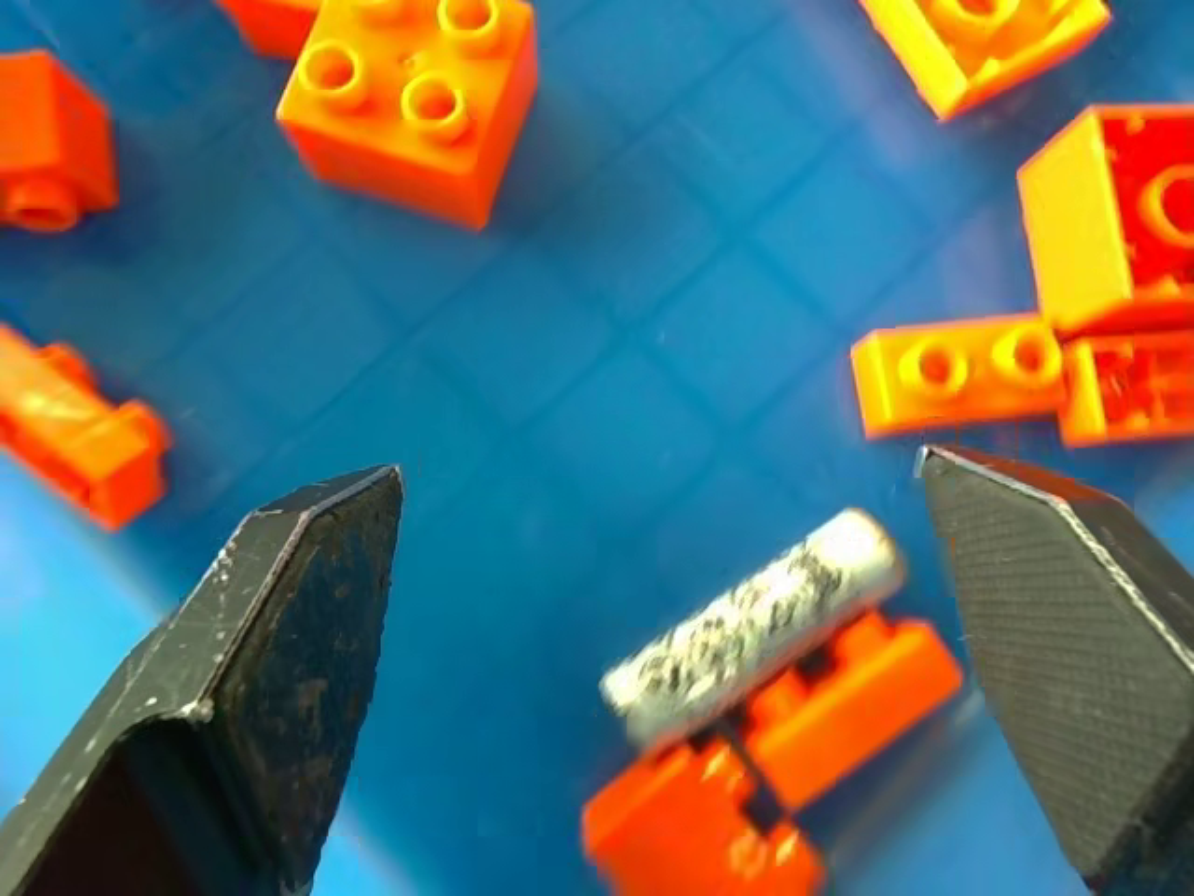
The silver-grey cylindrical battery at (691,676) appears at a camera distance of 11 centimeters.
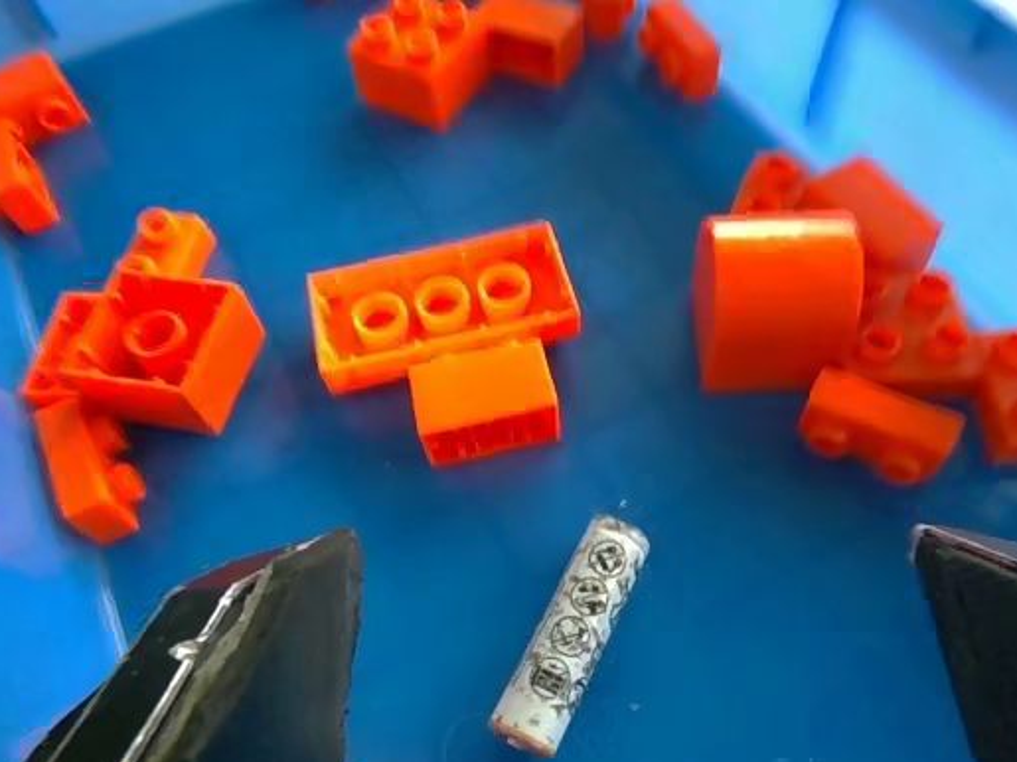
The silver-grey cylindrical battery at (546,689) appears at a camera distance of 14 centimeters.
